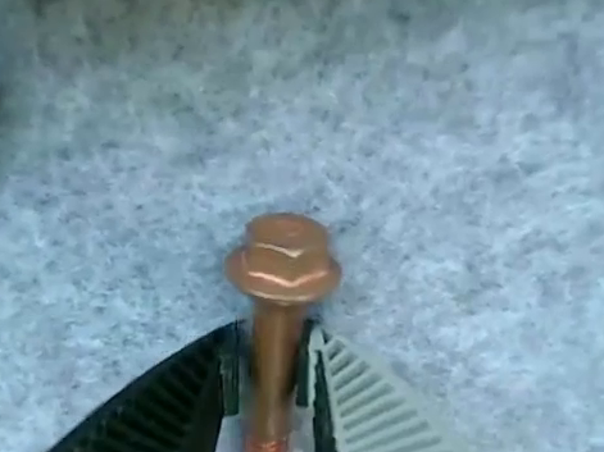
Operator: distance from camera to pixel [185, 201]?
A. 4.2 in
B. 2.2 in
C. 1.2 in
D. 0.6 in
Robot: A.
Operator: How far off is pixel [158, 123] from whoever took this picture?
A. 10.4 in
B. 2.5 in
C. 6.4 in
D. 4.0 in
Robot: D.
Operator: What depth would a depth sensor at the camera report for pixel [243, 62]?
A. 8.1 in
B. 1.8 in
C. 0.9 in
D. 3.8 in
Robot: D.
Operator: Tell me how far into the scene pixel [94, 290] sits, measured from the camera.
A. 4.4 in
B. 2.6 in
Robot: A.
Operator: camera to pixel [232, 278] distance pls
A. 0.4 in
B. 4.0 in
C. 1.8 in
D. 0.8 in
Robot: B.
Operator: Could you work out the distance between pixel [243, 62] and pixel [94, 290]?
A. 3.1 in
B. 7.0 in
C. 4.7 in
D. 2.1 in
Robot: D.
